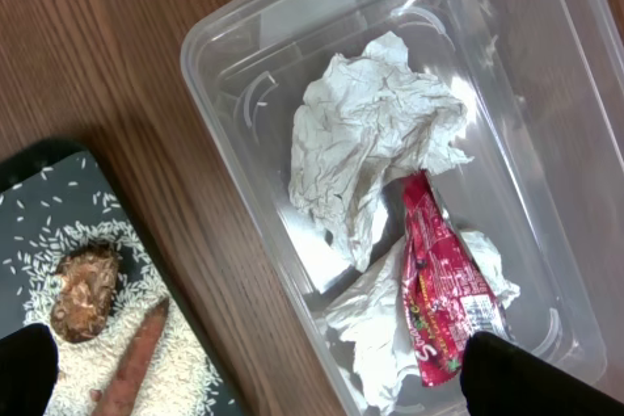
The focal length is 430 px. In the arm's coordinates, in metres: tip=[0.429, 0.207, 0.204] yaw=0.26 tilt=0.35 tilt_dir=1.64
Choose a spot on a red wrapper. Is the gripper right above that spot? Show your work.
Red wrapper: at (452, 309)
Spot straight below the gripper: (239, 211)
Error right in the picture ≈ 0.137 m
Error up in the picture ≈ -0.057 m
Picture right, in the arm's axes = (cos(yaw), sin(yaw)) = (cos(0.26), sin(0.26)) = (0.966, 0.257)
Picture up, in the arm's axes = (-sin(yaw), cos(yaw)) = (-0.257, 0.966)
Move = error right · picture right + error up · picture up = 0.137 · (0.966, 0.257) + (-0.057) · (-0.257, 0.966) = (0.147, -0.020) m
New position = tip + move = (0.429, 0.207) + (0.147, -0.020) = (0.576, 0.187) m
Distance to move = √(0.147² + (-0.020)²) = 0.148 m
Lined up (within 0.02 m)? 0.148 ≥ 0.02, so no
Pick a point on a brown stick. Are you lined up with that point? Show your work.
Brown stick: at (112, 412)
Spot straight below the gripper: (239, 211)
Error right in the picture ≈ -0.086 m
Error up in the picture ≈ -0.134 m
Picture right, in the arm's axes = (cos(yaw), sin(yaw)) = (cos(0.26), sin(0.26)) = (0.966, 0.257)
Picture up, in the arm's axes = (-sin(yaw), cos(yaw)) = (-0.257, 0.966)
Move = error right · picture right + error up · picture up = -0.086 · (0.966, 0.257) + (-0.134) · (-0.257, 0.966) = (-0.049, -0.152) m
New position = tip + move = (0.429, 0.207) + (-0.049, -0.152) = (0.380, 0.055) m
Distance to move = √((-0.049)² + (-0.152)²) = 0.160 m
Lined up (within 0.02 m)? 0.160 ≥ 0.02, so no
